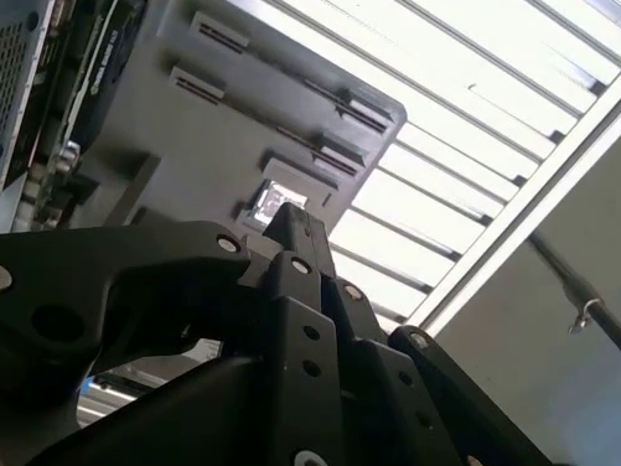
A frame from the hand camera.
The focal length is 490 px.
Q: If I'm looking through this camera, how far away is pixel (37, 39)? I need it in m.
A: 0.265 m
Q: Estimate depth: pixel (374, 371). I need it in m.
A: 0.091 m
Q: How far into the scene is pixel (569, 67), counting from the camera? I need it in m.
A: 0.352 m
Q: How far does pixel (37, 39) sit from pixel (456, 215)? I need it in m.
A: 0.318 m
